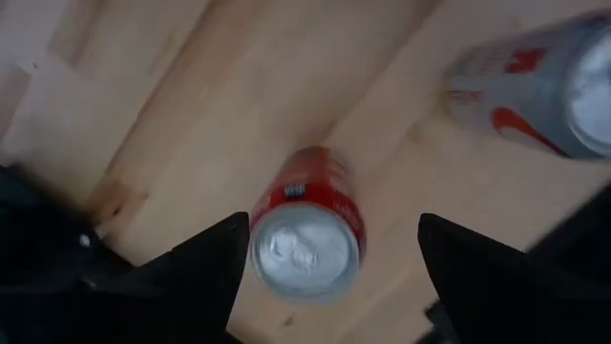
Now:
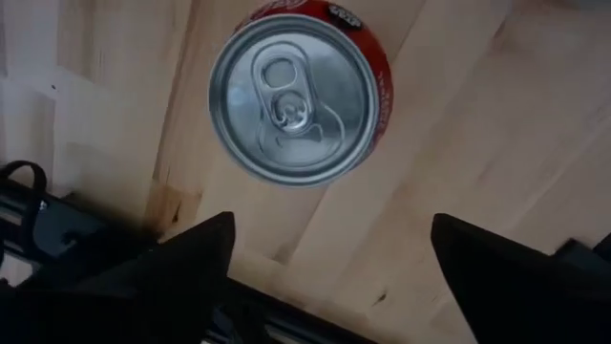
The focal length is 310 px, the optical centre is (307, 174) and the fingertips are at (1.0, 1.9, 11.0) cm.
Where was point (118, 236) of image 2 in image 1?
[53, 215]
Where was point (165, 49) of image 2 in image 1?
[154, 63]
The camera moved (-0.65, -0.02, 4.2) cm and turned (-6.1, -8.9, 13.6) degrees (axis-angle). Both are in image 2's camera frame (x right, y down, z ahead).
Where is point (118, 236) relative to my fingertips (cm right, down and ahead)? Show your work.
In image 1: (53, 215)
Lens distortion: small, but the shift is too small to rely on once the turn is undone
Estimated depth ≈ 26.4 cm
Right of the camera ≈ -16.3 cm
Down from the camera ≈ 5.3 cm
From the fingertips = (right, down, depth) - fingertips = (-16.3, 5.3, 26.4) - (1.0, 1.9, 11.0) = (-17.3, 3.4, 15.4) cm
Would the fingertips close on that exact spot? no
